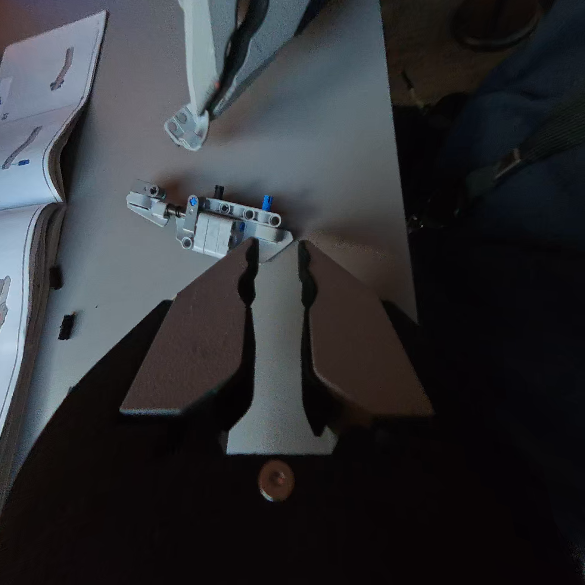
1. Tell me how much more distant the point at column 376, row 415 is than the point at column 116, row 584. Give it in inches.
1.0
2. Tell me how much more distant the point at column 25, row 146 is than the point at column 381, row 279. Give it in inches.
2.3
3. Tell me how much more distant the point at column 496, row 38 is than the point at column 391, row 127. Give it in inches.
28.8
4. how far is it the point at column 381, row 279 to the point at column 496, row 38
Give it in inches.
48.2
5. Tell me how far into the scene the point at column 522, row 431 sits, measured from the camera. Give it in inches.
5.8
